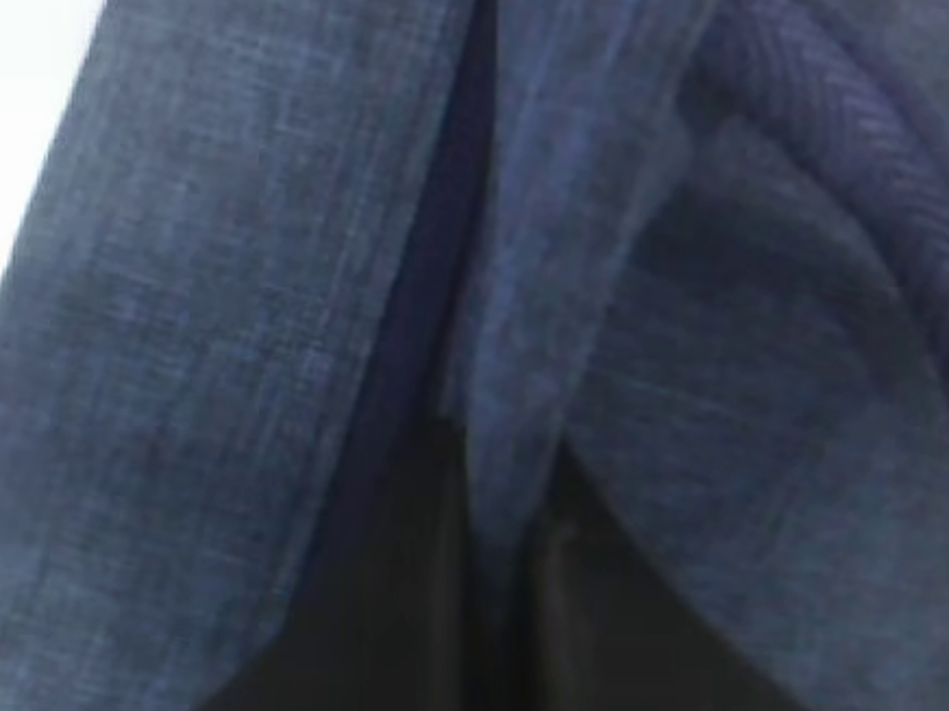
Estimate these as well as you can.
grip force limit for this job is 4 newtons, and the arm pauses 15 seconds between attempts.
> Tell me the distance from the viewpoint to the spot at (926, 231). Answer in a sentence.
In this image, the depth of the spot at (926, 231) is roughly 122 millimetres.
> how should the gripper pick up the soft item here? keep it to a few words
pinch a raised fold gently
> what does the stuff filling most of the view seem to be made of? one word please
fabric
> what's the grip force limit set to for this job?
the grip force limit is 4 newtons.
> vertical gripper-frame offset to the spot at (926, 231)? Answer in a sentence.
Looking through the wrist camera, the vertical separation between the gripper's forward line and the spot at (926, 231) is 31 millimetres up.
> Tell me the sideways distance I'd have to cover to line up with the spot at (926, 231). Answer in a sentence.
The horizontal offset in the image from the tool tip to the spot at (926, 231) is 49 millimetres to the right.
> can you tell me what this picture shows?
it's a close-up of dark blue woven fabric with folds and a ribbed strip at the upper right, with blurry dark shapes at the bottom and a bit of white background at the top left.
